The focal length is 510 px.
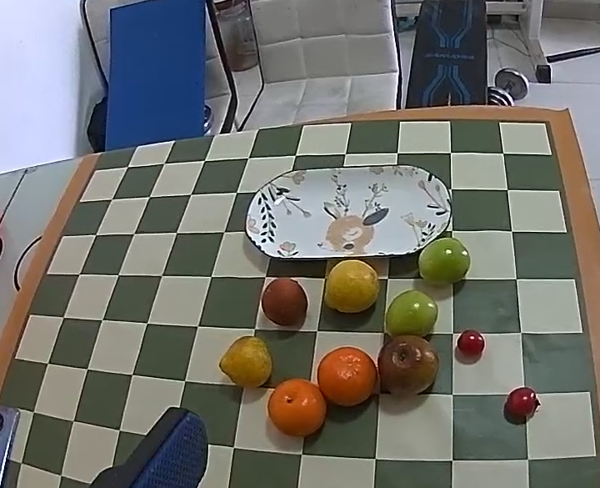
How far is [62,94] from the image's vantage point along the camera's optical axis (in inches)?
51.60

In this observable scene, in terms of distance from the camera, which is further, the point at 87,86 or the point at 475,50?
the point at 475,50

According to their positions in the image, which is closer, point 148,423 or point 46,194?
point 148,423

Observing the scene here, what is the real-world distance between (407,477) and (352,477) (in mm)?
57

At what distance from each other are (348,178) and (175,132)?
0.755 meters

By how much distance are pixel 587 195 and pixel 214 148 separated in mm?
599

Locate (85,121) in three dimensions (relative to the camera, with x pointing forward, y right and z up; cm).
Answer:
(142.9, -66.2, 36.2)

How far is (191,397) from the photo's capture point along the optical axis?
23.32 inches

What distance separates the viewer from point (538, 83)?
1896 millimetres

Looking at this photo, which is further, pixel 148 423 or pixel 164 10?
pixel 164 10

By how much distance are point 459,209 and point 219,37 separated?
101.8 cm

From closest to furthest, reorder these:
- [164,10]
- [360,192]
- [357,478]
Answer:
[357,478], [360,192], [164,10]

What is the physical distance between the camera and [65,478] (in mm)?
561

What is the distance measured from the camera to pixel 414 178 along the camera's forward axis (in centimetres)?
69.4

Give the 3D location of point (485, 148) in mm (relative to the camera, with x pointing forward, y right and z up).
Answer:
(729, 275, 147)

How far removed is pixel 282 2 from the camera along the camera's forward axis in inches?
51.20

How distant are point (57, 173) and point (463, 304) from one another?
0.803 metres

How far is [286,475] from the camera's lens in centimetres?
50.9

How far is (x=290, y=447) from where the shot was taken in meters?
0.528

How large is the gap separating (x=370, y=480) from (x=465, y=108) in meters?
0.594

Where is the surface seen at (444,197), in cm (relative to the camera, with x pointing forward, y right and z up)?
(65.7, 18.9, 6.3)

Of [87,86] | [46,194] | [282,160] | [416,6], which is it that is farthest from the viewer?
[416,6]

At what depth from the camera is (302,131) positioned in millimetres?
837
